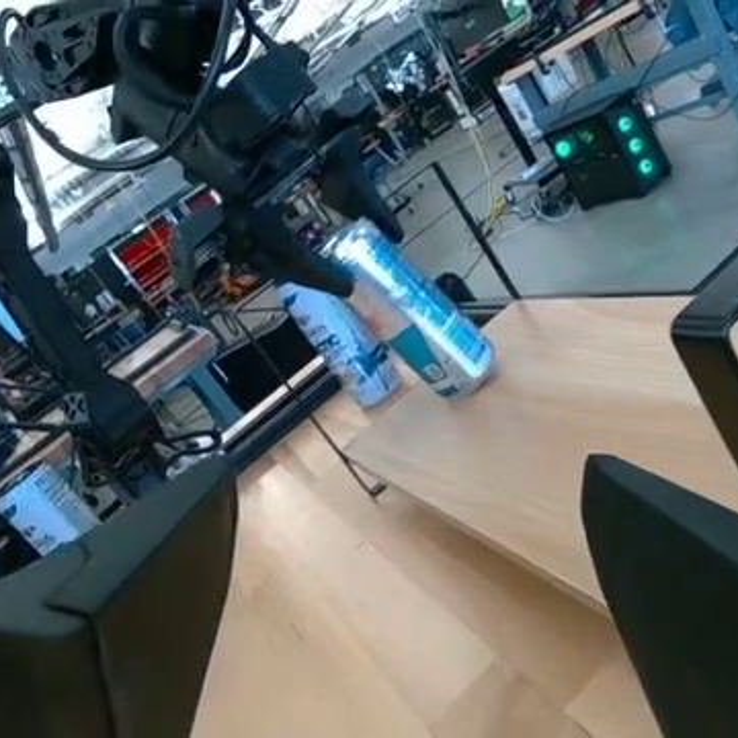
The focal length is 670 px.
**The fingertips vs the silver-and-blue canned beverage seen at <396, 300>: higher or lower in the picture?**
lower

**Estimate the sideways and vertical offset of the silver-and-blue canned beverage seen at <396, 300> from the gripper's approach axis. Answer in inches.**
right 0.6 in and down 2.3 in

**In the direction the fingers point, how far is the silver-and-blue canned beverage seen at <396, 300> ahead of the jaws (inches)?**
~13.2 in

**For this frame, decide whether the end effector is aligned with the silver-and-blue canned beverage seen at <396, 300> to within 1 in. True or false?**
false

